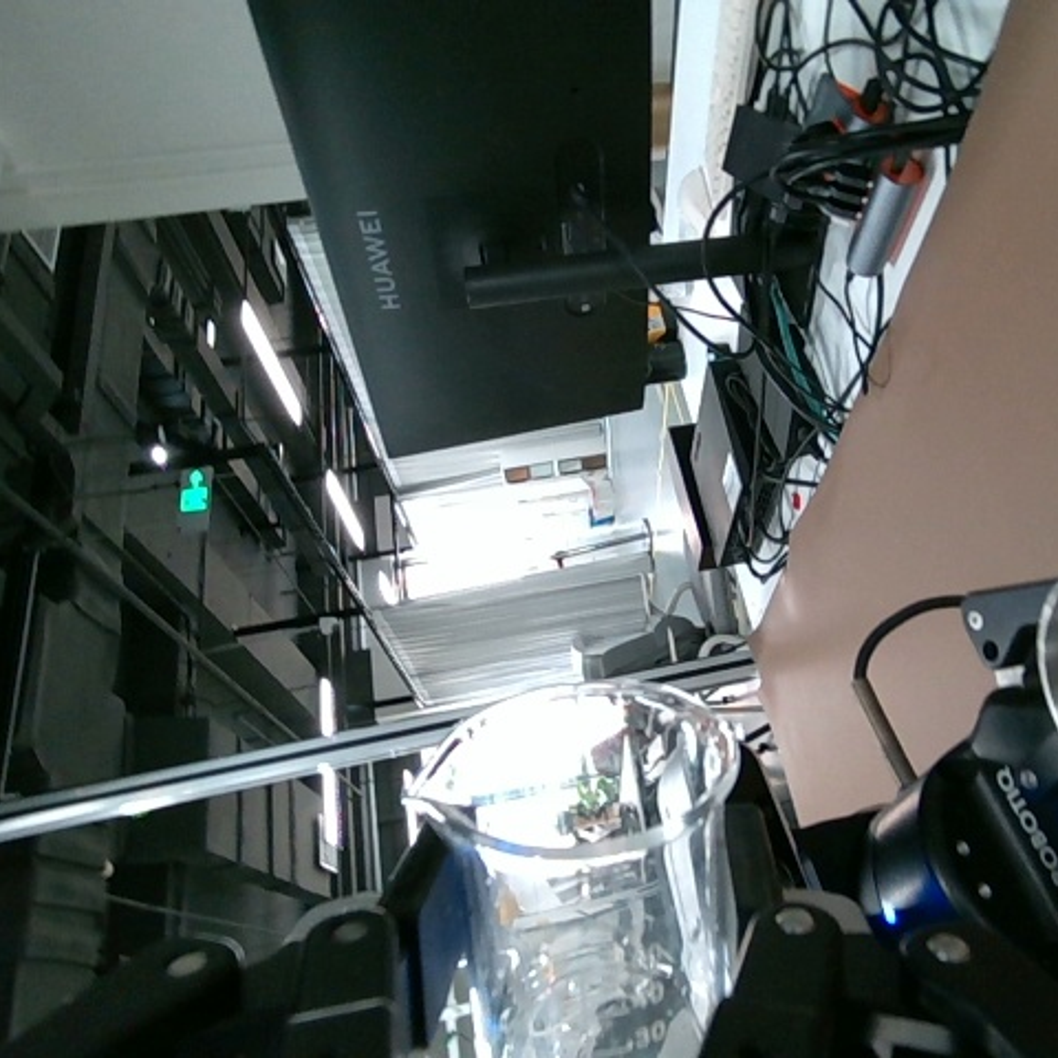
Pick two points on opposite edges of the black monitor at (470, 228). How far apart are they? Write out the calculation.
Real size ≈ 31.1 cm
Edges: (318, 228), (649, 228)
Size in the image = 649 − 318 = 331 px
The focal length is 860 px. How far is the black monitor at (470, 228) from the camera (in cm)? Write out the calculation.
Depth = focal length × real size / size in the image = 860 × 31.1 / 331 = 80.8 cm
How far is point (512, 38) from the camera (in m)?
0.69
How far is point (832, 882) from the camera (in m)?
0.28
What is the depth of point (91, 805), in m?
1.15
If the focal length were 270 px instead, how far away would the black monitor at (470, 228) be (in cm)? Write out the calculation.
Depth = focal length × real size / size in the image = 270 × 31.1 / 331 = 25.4 cm
